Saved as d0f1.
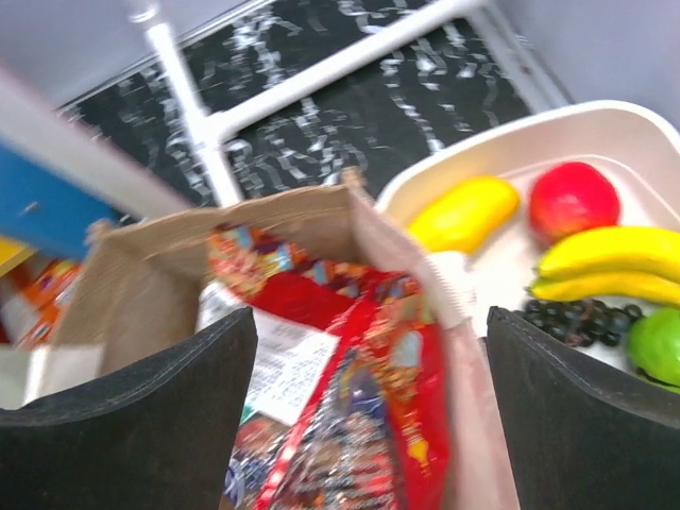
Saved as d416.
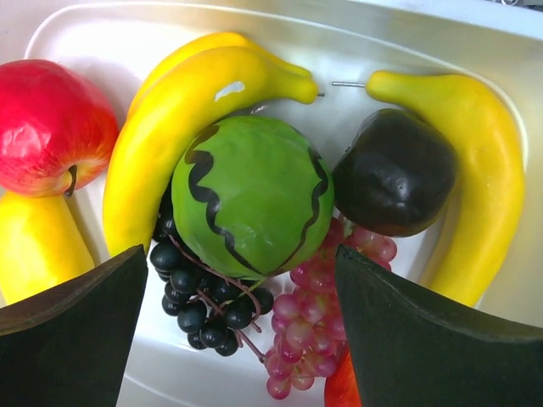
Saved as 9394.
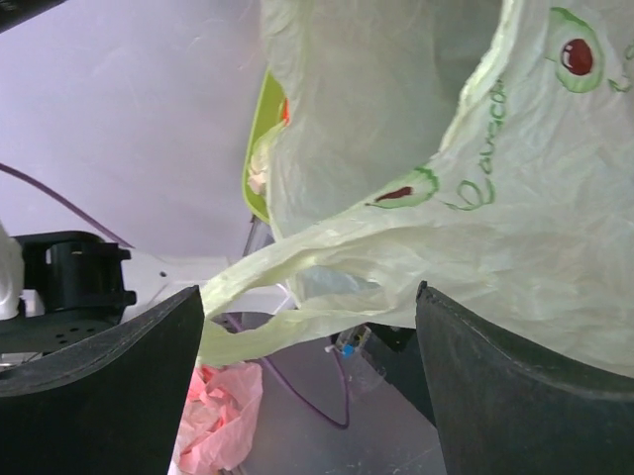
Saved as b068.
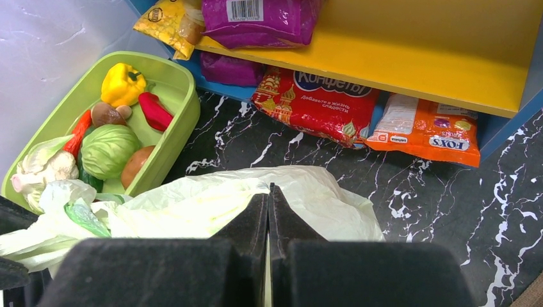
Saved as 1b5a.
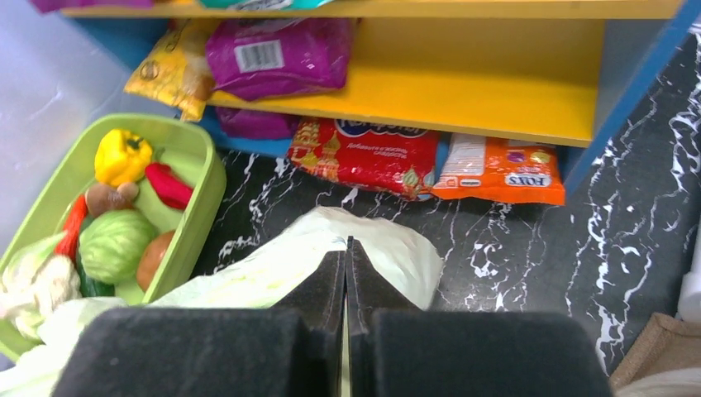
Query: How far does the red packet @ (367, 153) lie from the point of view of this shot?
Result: 44.3 cm
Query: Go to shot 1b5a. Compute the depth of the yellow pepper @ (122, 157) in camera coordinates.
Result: 54.6 cm
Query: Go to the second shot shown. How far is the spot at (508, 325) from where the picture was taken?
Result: 8.0 cm
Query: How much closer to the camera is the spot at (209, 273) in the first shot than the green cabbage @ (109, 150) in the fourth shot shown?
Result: 17.6 cm
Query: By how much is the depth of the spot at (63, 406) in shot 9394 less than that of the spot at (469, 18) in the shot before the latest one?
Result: 24.5 cm
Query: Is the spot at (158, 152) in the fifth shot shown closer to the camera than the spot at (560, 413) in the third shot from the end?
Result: No
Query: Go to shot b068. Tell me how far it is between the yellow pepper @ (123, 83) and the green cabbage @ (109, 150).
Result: 16.2 cm
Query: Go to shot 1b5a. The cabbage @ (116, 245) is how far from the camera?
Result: 45.9 cm
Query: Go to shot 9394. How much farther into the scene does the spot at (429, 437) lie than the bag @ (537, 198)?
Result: 27.7 cm
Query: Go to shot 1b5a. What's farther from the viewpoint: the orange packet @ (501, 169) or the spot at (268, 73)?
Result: The orange packet @ (501, 169)
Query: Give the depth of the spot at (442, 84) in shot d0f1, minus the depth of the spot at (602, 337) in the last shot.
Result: 16.7 cm
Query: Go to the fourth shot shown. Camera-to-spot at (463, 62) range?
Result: 29.3 cm
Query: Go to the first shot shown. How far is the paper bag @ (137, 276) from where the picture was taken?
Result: 27.5 cm
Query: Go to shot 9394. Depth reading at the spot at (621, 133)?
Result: 26.4 cm
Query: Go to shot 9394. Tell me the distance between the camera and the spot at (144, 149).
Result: 67.2 cm
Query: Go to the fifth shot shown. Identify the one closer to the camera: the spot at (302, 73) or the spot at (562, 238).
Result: The spot at (302, 73)
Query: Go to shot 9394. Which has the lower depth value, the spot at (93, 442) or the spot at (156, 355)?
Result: The spot at (93, 442)
